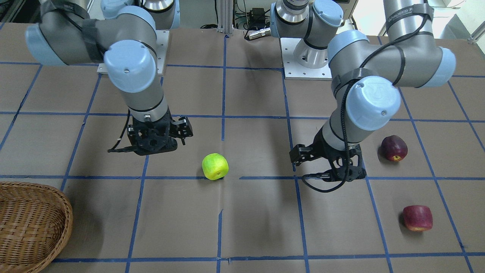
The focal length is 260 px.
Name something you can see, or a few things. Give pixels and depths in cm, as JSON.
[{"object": "dark red apple", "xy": [392, 148], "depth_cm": 86.5}, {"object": "bright red apple", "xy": [415, 218], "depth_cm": 75.6}, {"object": "wicker basket", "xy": [36, 220], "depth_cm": 74.3}, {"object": "aluminium frame post", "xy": [225, 7], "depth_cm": 108.8}]
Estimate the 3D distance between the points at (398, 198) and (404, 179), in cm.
7.6
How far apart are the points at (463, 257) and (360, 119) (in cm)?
68.8
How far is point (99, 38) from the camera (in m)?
0.479
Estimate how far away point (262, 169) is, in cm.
87.1
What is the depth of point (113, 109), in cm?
95.7
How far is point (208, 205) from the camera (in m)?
0.807
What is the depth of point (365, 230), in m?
0.794
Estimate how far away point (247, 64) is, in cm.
110.1
